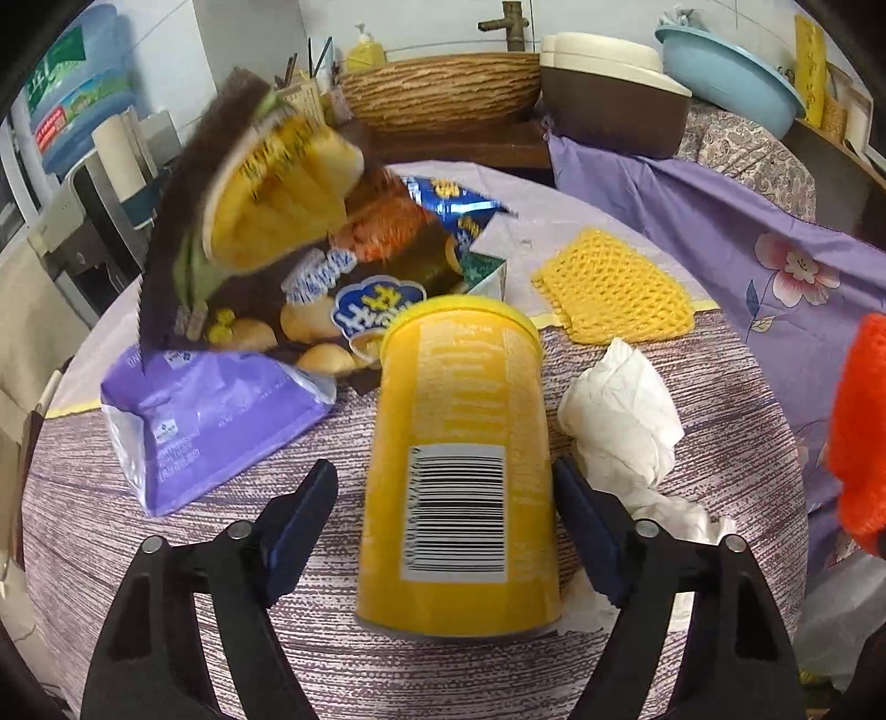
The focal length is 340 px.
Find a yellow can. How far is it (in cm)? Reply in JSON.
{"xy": [460, 443], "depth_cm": 8.8}
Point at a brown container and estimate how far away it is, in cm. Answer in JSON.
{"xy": [609, 106], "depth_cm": 30.7}
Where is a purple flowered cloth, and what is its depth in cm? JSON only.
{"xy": [720, 233], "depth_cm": 35.3}
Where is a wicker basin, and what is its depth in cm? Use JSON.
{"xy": [443, 89], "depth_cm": 37.0}
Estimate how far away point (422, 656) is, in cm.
10.4
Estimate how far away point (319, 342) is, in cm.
12.9
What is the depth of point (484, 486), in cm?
8.3
